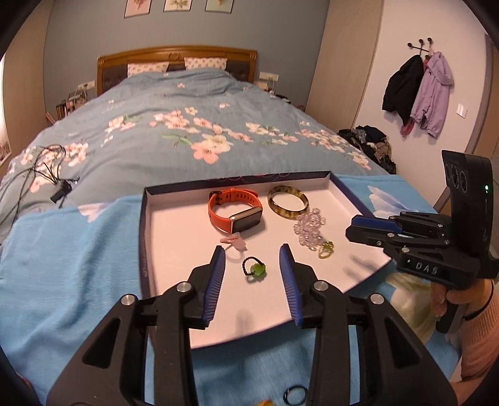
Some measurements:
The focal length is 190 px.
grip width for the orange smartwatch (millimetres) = 65
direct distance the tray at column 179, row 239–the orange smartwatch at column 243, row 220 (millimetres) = 74
